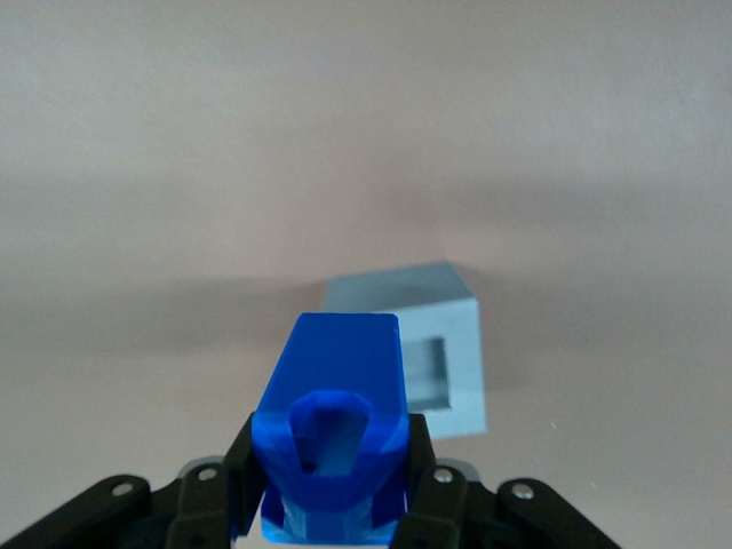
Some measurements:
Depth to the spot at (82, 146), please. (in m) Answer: 0.288 metres
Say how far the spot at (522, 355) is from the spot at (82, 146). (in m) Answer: 0.347 metres
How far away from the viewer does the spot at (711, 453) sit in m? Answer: 0.380 metres
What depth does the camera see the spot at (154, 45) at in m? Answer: 0.272 metres
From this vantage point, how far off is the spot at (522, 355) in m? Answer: 0.345 metres
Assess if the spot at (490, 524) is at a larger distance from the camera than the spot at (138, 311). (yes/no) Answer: no
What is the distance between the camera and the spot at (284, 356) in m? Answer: 0.159 metres
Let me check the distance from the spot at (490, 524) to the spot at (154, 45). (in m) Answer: 0.311 metres
